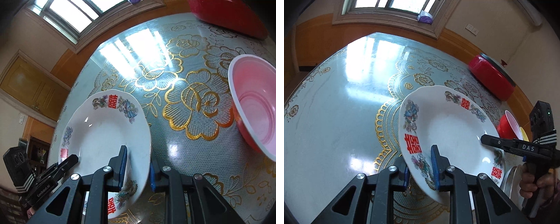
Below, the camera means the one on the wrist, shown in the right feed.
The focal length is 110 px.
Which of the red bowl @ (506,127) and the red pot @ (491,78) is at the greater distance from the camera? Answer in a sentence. The red pot sits farther back.
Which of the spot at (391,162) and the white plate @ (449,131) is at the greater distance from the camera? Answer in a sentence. The white plate @ (449,131) sits farther back.
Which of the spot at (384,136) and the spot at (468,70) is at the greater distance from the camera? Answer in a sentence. The spot at (468,70) sits farther back.
